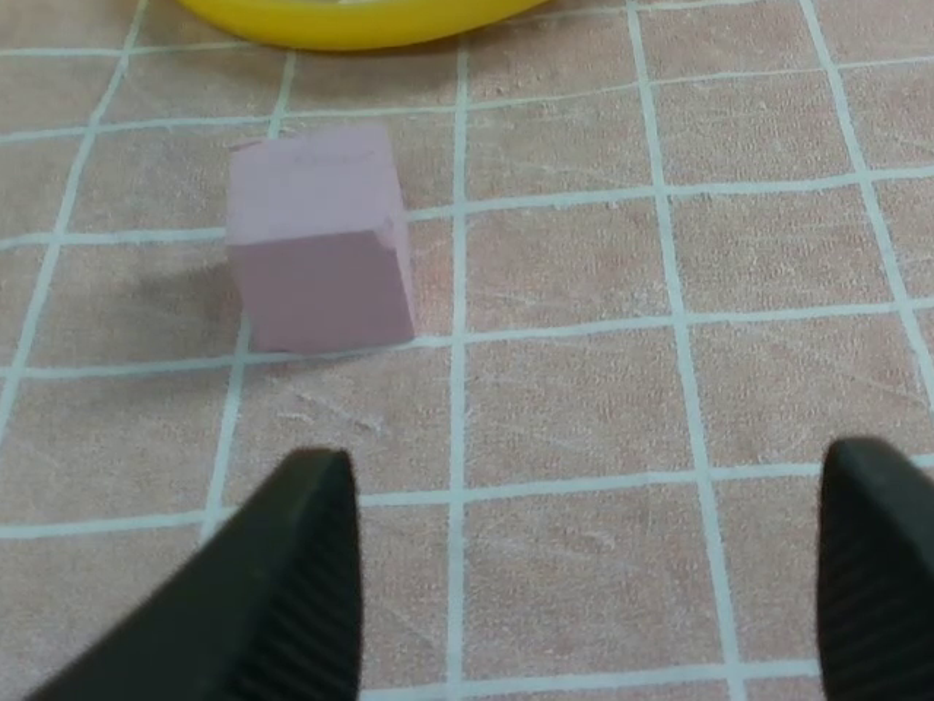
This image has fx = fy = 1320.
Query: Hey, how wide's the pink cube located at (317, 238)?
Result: roughly 3.7 cm
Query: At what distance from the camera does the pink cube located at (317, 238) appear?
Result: roughly 26.9 cm
